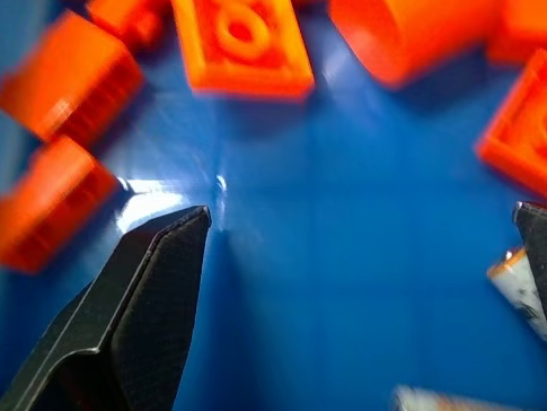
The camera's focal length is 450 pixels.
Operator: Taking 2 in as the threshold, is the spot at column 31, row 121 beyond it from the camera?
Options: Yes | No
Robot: Yes
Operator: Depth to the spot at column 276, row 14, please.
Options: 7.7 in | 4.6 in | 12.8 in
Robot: 4.6 in
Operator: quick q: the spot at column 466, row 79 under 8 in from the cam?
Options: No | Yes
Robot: Yes
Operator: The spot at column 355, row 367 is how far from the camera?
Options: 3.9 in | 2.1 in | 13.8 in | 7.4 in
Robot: 3.9 in
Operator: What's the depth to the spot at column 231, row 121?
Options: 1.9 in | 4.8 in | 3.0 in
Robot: 4.8 in
